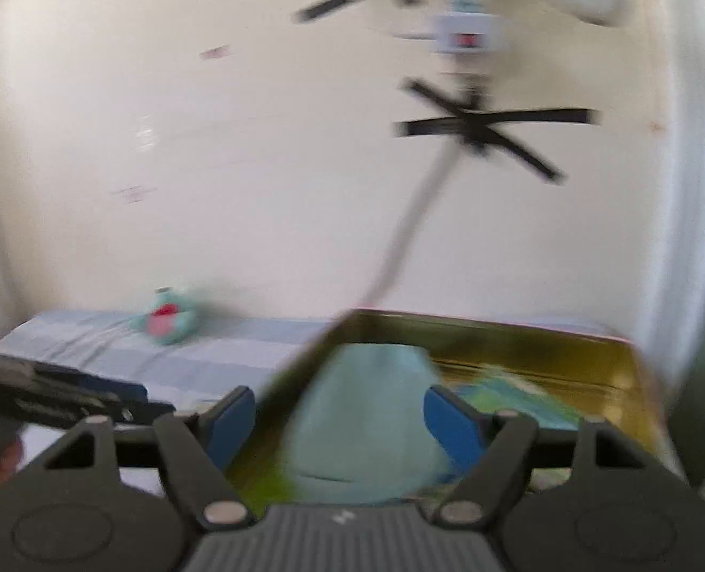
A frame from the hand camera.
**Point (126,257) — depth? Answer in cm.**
52.8cm

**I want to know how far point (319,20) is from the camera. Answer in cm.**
34.3cm

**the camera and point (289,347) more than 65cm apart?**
no

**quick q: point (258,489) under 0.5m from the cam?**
yes

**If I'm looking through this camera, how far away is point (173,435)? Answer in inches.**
3.1in

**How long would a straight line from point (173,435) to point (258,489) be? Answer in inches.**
8.0in

